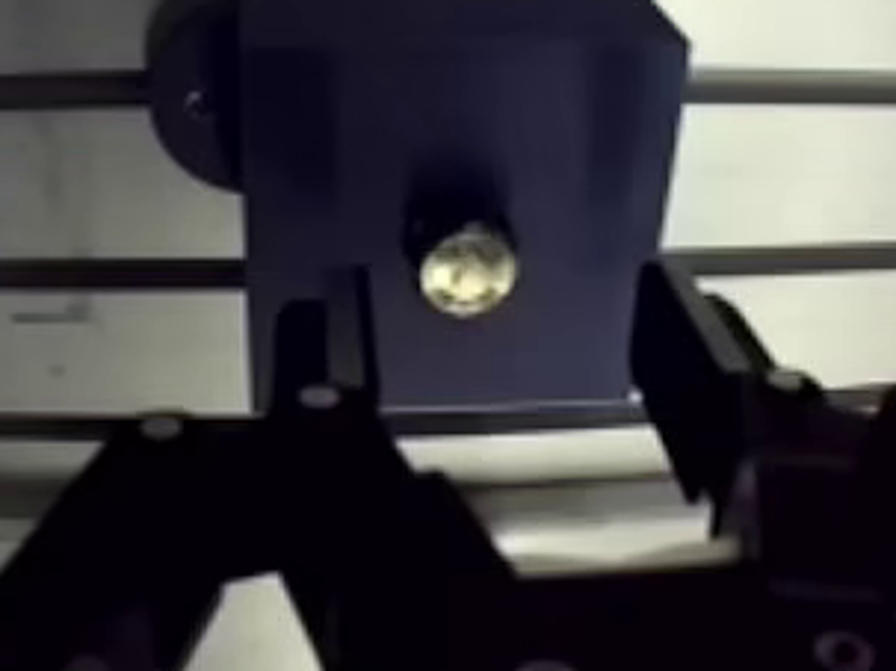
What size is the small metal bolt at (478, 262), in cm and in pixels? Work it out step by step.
True size ≈ 1.6 cm
Edge pixels: (434, 307), (503, 238)
Size in the image = sqrt((503 - 434)^2 + (307 - 238)^2) = 98 px
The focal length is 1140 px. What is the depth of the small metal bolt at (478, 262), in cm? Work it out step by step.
Depth = focal length * true size / size in the image = 1140 * 1.6 / 98 = 18.6 cm
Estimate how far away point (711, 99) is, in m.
0.26
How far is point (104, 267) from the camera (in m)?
0.28
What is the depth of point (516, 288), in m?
0.20
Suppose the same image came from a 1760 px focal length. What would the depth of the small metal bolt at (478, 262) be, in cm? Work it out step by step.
Depth = focal length * true size / size in the image = 1760 * 1.6 / 98 = 28.7 cm
